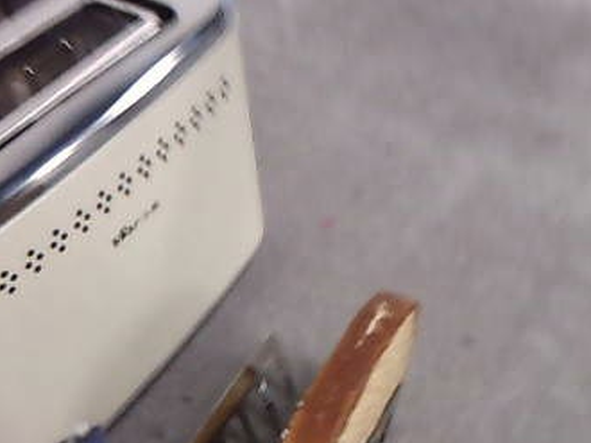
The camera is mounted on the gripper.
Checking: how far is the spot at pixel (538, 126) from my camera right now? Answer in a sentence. The spot at pixel (538, 126) lies at roughly 61.9 cm from the camera.
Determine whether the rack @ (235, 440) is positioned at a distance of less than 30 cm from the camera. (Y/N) N.
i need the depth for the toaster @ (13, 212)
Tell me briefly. Measured from the camera, the toaster @ (13, 212) is 32.5 cm away.
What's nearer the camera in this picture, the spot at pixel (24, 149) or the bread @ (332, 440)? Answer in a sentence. When the spot at pixel (24, 149) and the bread @ (332, 440) are compared by distance to the camera, the closer is the bread @ (332, 440).
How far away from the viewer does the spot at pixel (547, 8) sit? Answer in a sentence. The spot at pixel (547, 8) appears at a camera distance of 74.3 cm.
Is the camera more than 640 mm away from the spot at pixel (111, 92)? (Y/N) N.
